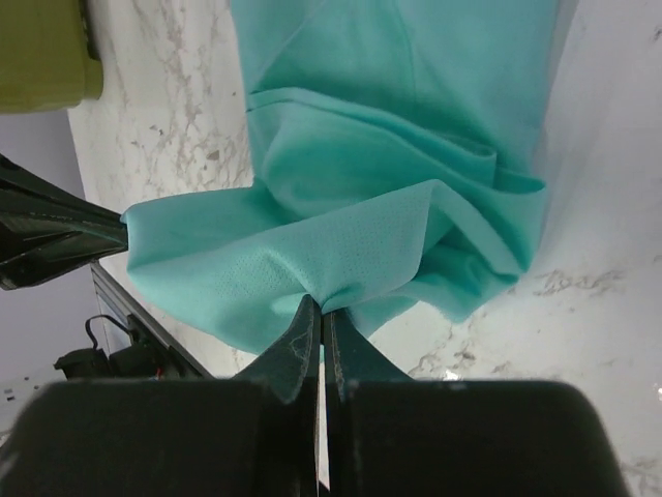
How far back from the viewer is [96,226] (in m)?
0.245

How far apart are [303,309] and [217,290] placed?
63mm

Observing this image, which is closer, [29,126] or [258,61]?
[258,61]

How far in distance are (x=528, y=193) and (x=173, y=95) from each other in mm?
357

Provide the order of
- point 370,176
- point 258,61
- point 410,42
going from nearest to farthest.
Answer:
point 410,42 → point 370,176 → point 258,61

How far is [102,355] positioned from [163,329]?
97mm

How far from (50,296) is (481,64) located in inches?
36.44

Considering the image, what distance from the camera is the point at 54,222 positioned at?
234 mm

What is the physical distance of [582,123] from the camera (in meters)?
0.167

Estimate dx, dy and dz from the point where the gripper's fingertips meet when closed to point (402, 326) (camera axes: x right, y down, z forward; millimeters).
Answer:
(51, 31, 121)

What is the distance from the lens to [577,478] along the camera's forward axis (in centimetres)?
2.9

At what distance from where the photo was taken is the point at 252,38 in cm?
28.0

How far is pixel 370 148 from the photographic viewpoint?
0.227 m

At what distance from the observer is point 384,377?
7.6 cm

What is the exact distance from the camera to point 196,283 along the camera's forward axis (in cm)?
18.3

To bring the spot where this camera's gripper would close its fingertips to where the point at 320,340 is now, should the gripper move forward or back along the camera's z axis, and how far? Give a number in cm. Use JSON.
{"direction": "back", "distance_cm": 4.3}

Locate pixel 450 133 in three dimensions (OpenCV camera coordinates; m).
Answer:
(0.062, -0.059, 0.206)

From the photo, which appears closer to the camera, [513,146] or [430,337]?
[513,146]

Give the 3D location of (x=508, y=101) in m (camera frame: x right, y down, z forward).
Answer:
(0.082, -0.067, 0.184)

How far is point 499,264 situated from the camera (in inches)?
7.66

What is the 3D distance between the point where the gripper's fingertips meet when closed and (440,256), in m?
0.083

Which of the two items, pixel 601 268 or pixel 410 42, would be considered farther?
pixel 410 42

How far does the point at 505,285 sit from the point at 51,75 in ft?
1.810

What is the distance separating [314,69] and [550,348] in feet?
0.681

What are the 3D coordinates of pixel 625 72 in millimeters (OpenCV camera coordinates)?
(113, -67, 153)

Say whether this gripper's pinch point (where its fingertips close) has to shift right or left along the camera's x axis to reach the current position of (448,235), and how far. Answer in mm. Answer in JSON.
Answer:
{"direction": "right", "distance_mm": 62}

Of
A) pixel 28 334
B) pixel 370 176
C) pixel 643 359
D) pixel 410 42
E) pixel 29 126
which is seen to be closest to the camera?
pixel 643 359
